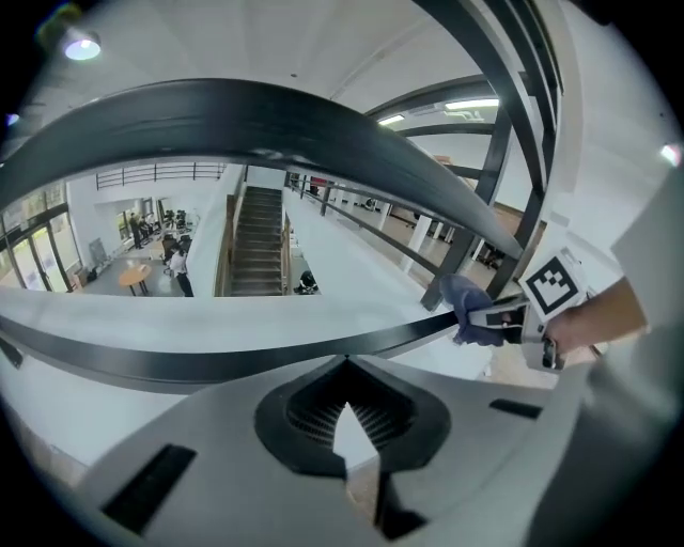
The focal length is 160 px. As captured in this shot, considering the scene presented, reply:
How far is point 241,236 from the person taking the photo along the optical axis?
12.040ft

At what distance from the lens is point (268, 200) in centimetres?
449.0

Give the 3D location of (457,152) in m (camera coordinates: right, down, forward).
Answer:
(3.075, -3.337, 3.224)

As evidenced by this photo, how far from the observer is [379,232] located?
0.824m

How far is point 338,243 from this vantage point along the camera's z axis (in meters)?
1.094

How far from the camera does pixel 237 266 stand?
3366mm

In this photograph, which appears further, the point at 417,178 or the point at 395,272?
the point at 395,272

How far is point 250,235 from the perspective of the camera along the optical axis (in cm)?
381.0

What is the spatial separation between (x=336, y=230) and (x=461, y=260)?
3.221 ft

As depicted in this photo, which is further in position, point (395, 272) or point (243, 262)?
point (243, 262)

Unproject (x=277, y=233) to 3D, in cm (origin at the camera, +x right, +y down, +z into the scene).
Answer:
(-186.9, -112.7, 417.8)

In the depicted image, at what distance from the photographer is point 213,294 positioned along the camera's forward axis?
229.8cm

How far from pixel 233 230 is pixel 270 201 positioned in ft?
5.240

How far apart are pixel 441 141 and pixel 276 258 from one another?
5836 mm

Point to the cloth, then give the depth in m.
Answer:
(466, 310), 0.244 m

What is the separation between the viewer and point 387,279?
0.724 meters

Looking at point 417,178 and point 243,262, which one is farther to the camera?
point 243,262

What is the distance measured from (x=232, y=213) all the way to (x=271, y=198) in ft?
5.712
